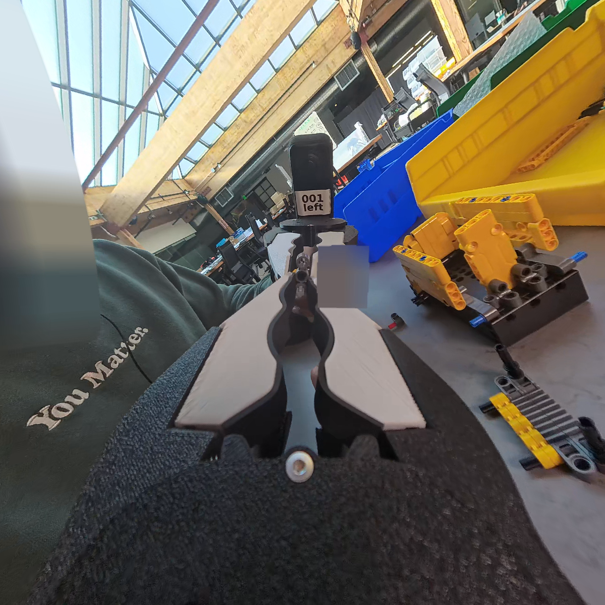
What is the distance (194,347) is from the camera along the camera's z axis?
0.09 m

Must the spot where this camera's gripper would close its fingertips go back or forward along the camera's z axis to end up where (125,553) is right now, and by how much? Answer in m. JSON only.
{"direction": "back", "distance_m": 0.112}

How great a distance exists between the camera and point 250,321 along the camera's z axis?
9.8 centimetres

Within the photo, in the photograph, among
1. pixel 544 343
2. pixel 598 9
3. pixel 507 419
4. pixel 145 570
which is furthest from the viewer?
pixel 598 9

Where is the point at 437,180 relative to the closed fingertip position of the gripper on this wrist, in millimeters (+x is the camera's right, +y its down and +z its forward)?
(178, -146, 182)

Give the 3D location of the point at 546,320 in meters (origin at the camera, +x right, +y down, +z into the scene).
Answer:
(0.156, 0.012, 0.162)

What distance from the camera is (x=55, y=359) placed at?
8.46 inches

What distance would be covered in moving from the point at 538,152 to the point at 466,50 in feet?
18.00

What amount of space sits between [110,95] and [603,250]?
6754 millimetres

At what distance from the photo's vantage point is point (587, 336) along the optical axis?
0.14 m

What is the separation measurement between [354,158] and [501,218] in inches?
106.63

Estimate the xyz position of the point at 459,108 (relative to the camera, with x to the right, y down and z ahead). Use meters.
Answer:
(0.278, -0.342, 0.448)

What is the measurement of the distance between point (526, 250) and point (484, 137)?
0.25 meters

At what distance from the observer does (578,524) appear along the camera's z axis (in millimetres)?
99

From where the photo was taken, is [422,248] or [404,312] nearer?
[422,248]

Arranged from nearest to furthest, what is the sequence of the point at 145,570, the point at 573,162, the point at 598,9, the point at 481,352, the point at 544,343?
the point at 145,570, the point at 544,343, the point at 481,352, the point at 573,162, the point at 598,9

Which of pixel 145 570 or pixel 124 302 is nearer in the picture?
pixel 145 570

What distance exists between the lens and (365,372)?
7.7 centimetres

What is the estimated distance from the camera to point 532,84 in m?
0.32

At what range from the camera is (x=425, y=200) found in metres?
0.33

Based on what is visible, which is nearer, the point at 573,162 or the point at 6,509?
the point at 6,509

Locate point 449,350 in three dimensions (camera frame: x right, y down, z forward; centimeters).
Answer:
(11.5, 3.8, 19.8)

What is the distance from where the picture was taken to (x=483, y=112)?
32.1cm

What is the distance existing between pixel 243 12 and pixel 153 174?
11.503 feet

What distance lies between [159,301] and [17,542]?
23.3 centimetres

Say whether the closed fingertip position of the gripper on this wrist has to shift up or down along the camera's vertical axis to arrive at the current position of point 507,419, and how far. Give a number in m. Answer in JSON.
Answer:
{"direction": "down", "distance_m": 0.077}

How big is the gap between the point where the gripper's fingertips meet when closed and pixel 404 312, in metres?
0.16
